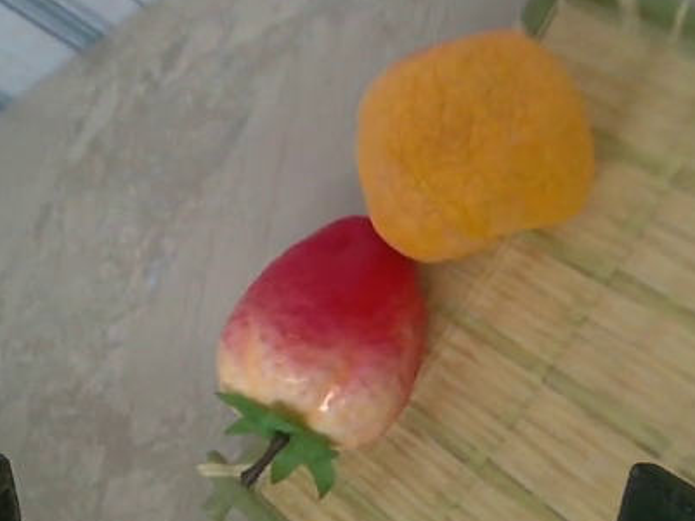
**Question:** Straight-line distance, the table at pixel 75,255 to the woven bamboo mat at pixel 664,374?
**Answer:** roughly 0.275 m

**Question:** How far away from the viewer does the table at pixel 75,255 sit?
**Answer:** roughly 0.343 m

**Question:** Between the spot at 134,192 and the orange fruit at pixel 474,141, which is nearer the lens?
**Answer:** the orange fruit at pixel 474,141

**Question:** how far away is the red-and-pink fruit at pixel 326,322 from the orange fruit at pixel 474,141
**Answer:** roughly 0.062 m

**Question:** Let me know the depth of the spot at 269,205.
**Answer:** roughly 0.285 m

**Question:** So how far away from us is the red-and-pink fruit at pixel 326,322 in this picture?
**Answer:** roughly 0.187 m

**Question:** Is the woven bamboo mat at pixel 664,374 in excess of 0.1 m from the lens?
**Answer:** yes

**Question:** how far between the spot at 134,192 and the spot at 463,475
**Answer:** roughly 0.210 m

